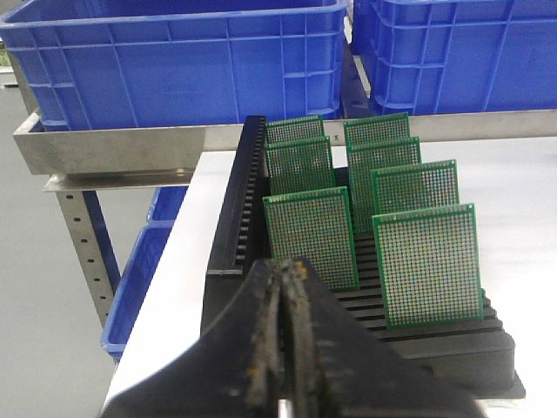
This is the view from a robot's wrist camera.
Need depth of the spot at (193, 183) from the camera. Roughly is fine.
Approximately 52 centimetres.
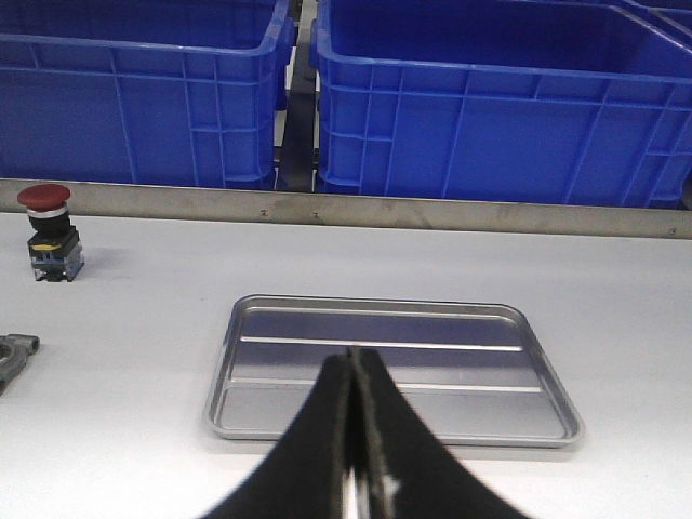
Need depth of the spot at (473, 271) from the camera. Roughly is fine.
Approximately 51 centimetres.
